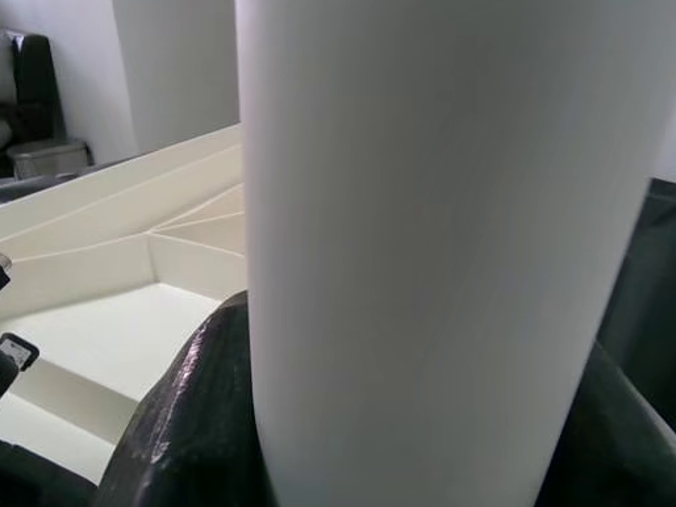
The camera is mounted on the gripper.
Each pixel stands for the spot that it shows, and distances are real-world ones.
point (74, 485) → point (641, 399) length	20.1cm
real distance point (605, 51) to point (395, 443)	4.1cm
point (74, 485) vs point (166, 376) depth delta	13.0cm
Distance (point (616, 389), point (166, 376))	5.3cm
